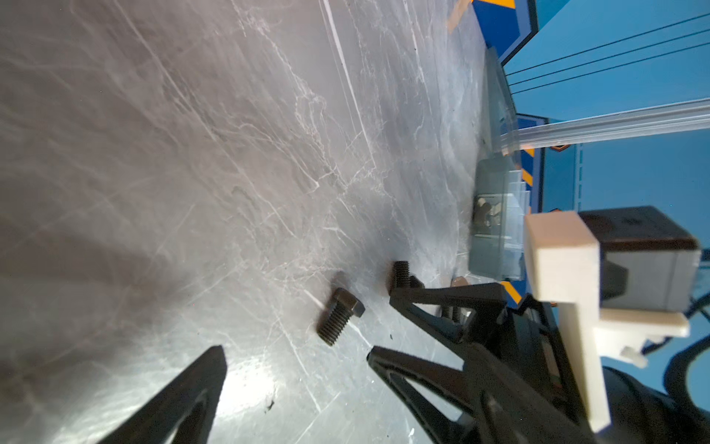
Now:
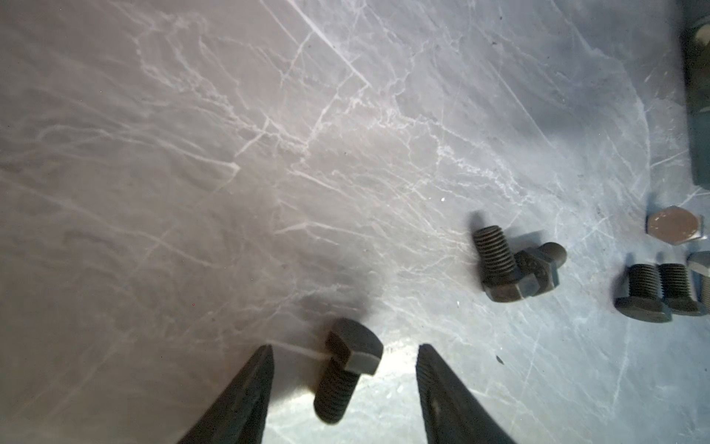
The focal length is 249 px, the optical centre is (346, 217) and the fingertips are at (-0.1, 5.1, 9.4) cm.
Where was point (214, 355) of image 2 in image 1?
[280, 290]
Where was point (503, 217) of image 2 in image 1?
[406, 258]
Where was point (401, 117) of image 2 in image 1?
[383, 189]
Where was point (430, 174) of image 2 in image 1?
[387, 223]
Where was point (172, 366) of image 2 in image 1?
[259, 291]
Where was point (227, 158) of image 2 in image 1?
[316, 178]
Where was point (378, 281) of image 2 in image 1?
[356, 273]
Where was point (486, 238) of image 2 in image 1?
[401, 266]
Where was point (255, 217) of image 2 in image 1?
[318, 215]
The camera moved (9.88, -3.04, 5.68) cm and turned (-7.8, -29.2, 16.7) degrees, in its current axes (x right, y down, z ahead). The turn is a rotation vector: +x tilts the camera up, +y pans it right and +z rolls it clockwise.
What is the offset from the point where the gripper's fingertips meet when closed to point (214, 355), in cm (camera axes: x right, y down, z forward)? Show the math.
Match in image 1: (280, 290)
Lens distortion: small
With the camera's turn undone = (280, 290) rotated by (7.8, 29.2, -16.7) degrees = (427, 252)
Parallax in x = 427 − 214 = 213 px
Pixels from centre = 427 − 346 = 81 px
Depth = (focal length × move right − pixels from centre × move ahead) ÷ parallax = (249 × 9.88 − 81 × 5.68) ÷ 213 = (2460.12 − 460.08) ÷ 213 = 2000.04 ÷ 213 = 9.4 cm
Right of the camera ≈ -5.0 cm
Down from the camera ≈ 4.8 cm
Offset = (right, down, depth) − fingertips = (-5.0, 4.8, 9.4) − (-0.1, 5.1, 9.4) = (-4.9, -0.3, 0.0) cm
Between the fingers? maybe
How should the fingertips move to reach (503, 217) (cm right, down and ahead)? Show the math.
Match in image 1: (406, 258)
Lens distortion: small
With the camera's turn undone = (406, 258) rotated by (7.8, 29.2, -16.7) degrees = (581, 183)
Parallax in x = 581 − 503 = 78 px
Pixels from centre = 581 − 346 = 235 px
Depth = (focal length × move right − pixels from centre × move ahead) ÷ parallax = (249 × 9.88 − 235 × 5.68) ÷ 78 = (2460.12 − 1334.8) ÷ 78 = 1125.32 ÷ 78 = 14.4 cm
Right of the camera = (x − centre x) × depth ÷ focal length = (503 − 346) × 14.4 ÷ 249 = 9.1 cm
Down from the camera = (y − centre y) × depth ÷ focal length = (217 − 217) × 14.4 ÷ 249 = 0.0 cm
Offset = (right, down, depth) − fingertips = (9.1, 0.0, 14.4) − (-0.1, 5.1, 9.4) = (9.2, -5.1, 5.0) cm
Between the fingers? no
